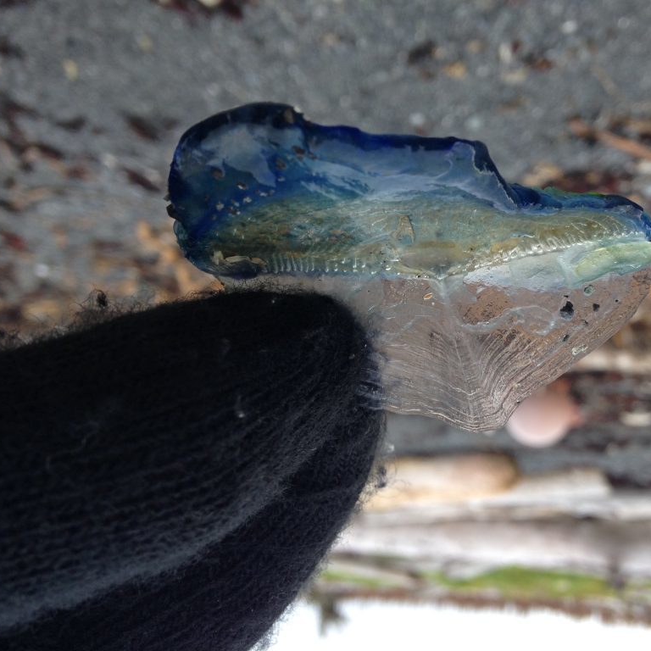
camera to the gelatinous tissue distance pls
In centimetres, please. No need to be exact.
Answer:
11 cm
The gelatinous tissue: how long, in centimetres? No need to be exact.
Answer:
5 cm
